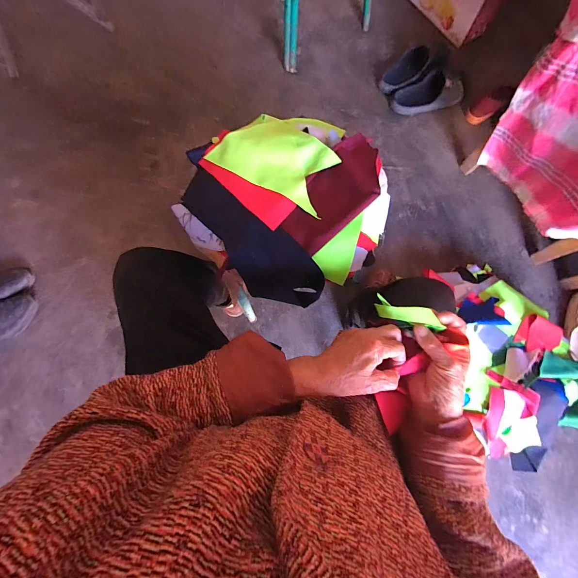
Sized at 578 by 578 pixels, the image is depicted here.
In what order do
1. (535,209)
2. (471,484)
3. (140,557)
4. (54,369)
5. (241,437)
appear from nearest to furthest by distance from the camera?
(140,557) < (241,437) < (471,484) < (535,209) < (54,369)

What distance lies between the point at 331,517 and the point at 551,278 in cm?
99.6

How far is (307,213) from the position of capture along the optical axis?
1.471 ft

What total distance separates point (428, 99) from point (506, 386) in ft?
2.940

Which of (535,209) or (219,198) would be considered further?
(535,209)

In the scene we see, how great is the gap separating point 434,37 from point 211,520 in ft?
4.792

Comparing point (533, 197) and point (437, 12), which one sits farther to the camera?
point (437, 12)

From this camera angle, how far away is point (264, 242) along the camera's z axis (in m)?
0.450

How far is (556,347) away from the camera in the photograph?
28.43 inches

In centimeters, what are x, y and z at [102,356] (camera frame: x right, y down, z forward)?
(-54.5, 19.6, 85.4)

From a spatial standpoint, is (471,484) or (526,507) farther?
(526,507)

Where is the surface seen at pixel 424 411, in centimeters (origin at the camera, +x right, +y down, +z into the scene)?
(16.2, 14.6, 34.8)

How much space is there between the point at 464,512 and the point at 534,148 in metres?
0.793

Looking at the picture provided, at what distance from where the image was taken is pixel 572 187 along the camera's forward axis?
2.081 ft

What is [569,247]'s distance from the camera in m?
0.764

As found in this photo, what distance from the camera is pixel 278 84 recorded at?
1.024m

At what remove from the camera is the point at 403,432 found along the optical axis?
1.236ft

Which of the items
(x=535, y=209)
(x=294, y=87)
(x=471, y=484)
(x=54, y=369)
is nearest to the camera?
(x=471, y=484)

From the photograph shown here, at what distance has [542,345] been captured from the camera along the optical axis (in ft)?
2.358

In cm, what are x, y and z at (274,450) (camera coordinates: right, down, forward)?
(-1.2, 13.3, 24.1)

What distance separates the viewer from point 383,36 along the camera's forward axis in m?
1.078

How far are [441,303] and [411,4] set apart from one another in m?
1.251

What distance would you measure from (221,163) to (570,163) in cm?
73.7
